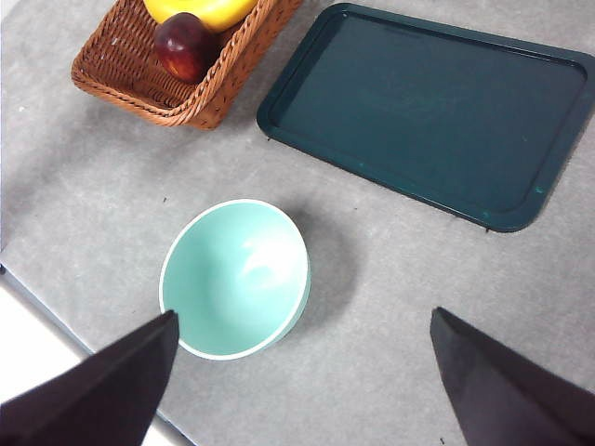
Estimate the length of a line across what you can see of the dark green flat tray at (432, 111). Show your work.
Real size ≈ 27.3 cm
Opposite edges: (300, 42), (571, 156)
Apparent size = sqrt((571 - 300)^2 + (156 - 42)^2) = 294 px
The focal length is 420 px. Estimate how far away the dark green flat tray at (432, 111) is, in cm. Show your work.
Depth = focal length * real size / apparent size = 420 * 27.3 / 294 = 39.0 cm
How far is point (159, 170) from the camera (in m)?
0.443
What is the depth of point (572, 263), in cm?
29.0
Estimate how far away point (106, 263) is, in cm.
42.1
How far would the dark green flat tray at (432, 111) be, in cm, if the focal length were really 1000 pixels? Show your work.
Depth = focal length * real size / apparent size = 1000 * 27.3 / 294 = 92.9 cm
